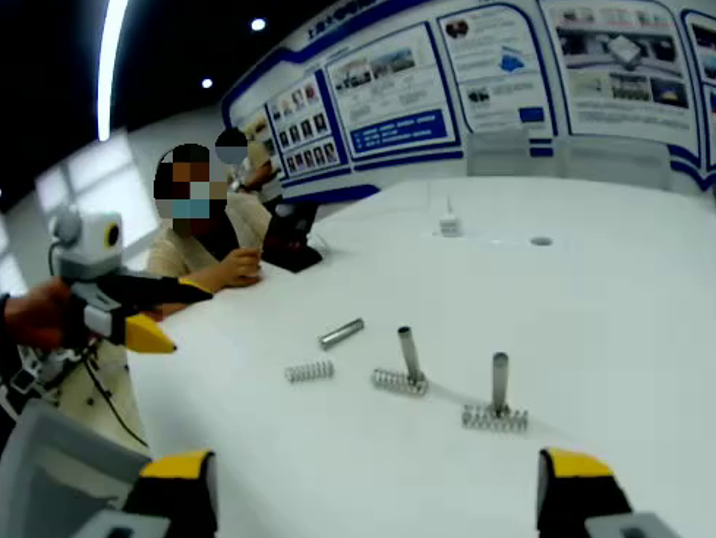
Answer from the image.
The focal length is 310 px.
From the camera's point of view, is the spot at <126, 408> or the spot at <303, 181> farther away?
spot at <303, 181>
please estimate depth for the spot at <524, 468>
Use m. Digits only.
0.15
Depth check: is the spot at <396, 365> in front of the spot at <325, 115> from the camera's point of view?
Yes.
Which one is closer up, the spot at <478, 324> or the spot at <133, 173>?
spot at <478, 324>
